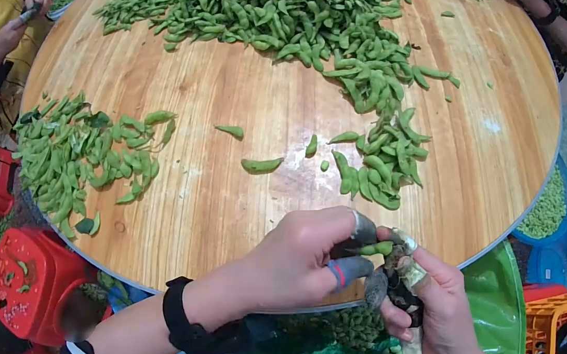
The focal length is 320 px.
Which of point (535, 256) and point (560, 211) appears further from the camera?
point (535, 256)

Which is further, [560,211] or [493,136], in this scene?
[560,211]

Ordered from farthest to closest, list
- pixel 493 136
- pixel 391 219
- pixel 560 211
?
pixel 560 211, pixel 493 136, pixel 391 219

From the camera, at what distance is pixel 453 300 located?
23.4cm

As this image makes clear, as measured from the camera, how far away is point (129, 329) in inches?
8.98

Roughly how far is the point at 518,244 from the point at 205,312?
1.19m

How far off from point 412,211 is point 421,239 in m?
0.04

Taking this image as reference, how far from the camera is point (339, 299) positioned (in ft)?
1.08

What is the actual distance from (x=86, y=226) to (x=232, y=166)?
0.717 feet

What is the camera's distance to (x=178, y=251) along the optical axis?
14.27 inches

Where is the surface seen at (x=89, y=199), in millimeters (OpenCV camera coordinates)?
(-279, 19, 398)

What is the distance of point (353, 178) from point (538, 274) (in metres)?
0.97

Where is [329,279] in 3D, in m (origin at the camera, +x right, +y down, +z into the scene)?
(0.036, 0.081, 0.241)

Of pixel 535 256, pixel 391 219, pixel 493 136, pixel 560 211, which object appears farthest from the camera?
pixel 535 256

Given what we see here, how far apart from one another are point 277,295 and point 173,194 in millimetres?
220

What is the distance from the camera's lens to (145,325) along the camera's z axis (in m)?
0.23

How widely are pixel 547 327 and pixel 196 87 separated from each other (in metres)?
0.69

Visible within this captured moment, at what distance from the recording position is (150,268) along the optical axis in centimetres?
35.7

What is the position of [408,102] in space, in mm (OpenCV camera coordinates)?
(176, -113, 427)

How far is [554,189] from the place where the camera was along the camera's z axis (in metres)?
0.72

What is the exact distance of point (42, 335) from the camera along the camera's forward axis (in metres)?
0.63

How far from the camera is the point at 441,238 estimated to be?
354 mm
